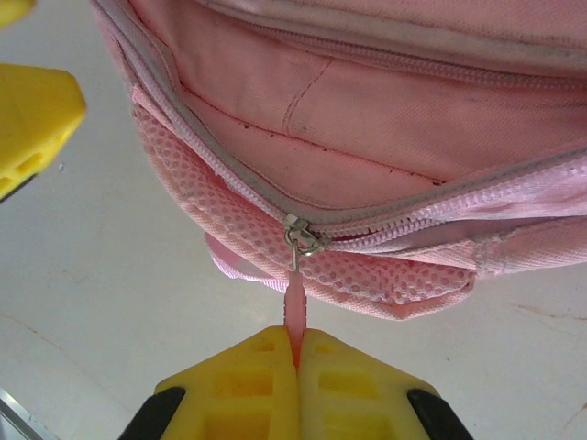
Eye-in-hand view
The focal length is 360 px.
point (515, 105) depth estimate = 10.2 cm.
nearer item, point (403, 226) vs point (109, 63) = Point (403, 226).
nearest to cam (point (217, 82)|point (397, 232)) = Point (397, 232).
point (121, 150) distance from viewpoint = 21.5 cm.
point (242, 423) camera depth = 6.0 cm.
